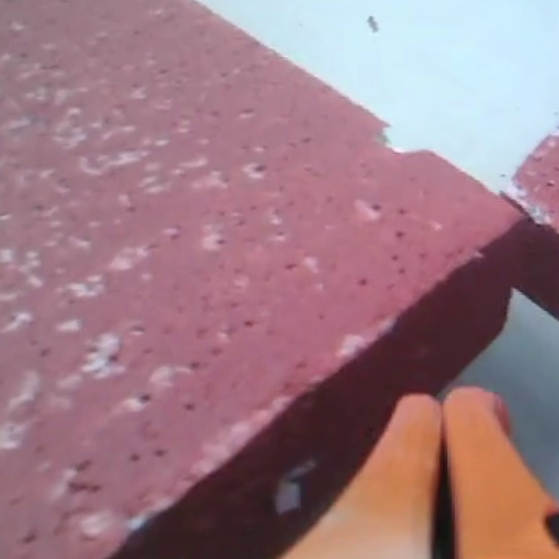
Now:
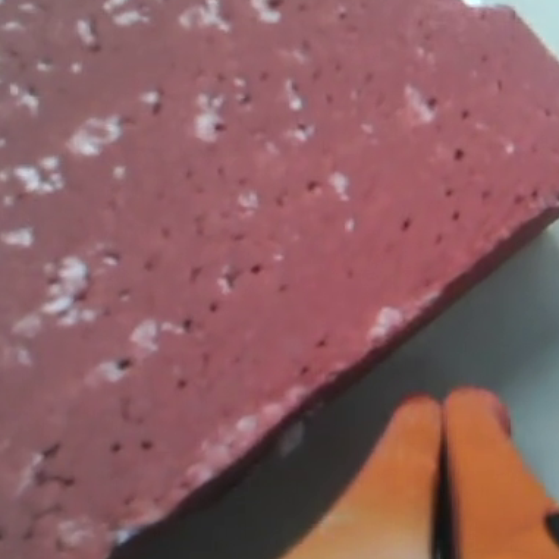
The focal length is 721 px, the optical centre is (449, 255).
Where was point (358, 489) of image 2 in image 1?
on the gripper
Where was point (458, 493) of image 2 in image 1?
on the gripper
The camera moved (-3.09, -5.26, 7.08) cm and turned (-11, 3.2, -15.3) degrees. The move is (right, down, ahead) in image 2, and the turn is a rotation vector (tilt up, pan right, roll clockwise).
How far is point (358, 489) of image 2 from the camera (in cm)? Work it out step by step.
Match in image 1: it moves with the camera, so can't triangulate
Estimated depth: about 8.6 cm
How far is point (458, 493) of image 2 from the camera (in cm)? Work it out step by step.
Match in image 1: it moves with the camera, so can't triangulate
Estimated depth: about 8.8 cm
